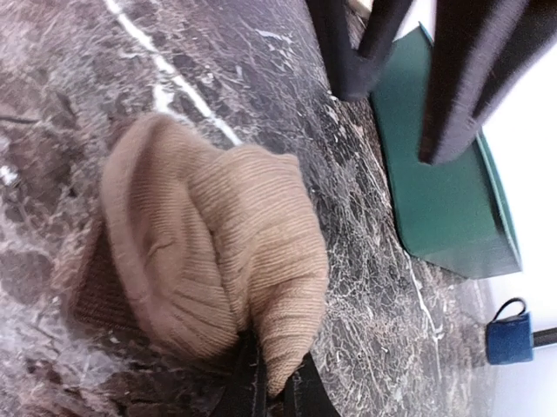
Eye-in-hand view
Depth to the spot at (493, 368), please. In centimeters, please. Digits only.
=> 40.1
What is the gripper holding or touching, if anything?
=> A tan ribbed piece of fabric, like a sock
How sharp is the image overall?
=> The image is somewhat soft and grainy, with blur in places.
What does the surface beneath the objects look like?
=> It is a dark, brownish-grey marble-like surface with white veins.
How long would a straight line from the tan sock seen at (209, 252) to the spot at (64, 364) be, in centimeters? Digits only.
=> 5.5
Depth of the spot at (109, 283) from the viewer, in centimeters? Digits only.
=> 7.9
